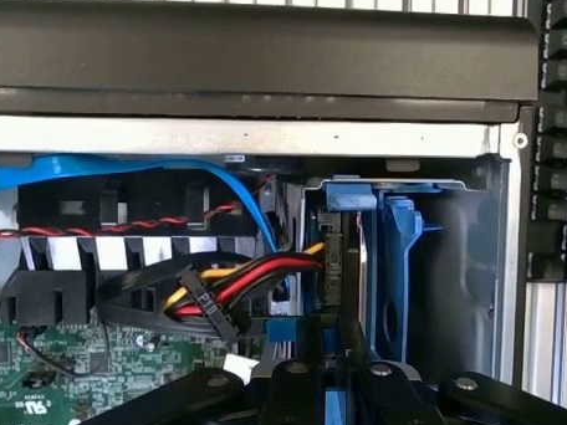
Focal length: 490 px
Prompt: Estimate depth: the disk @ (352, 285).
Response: From the lens, the disk @ (352, 285) is about 17.5 centimetres away.

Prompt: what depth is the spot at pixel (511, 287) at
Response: The picture puts the spot at pixel (511, 287) at a depth of 16.4 centimetres.

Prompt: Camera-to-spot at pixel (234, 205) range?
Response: The z-distance from the camera to the spot at pixel (234, 205) is 21.6 centimetres.

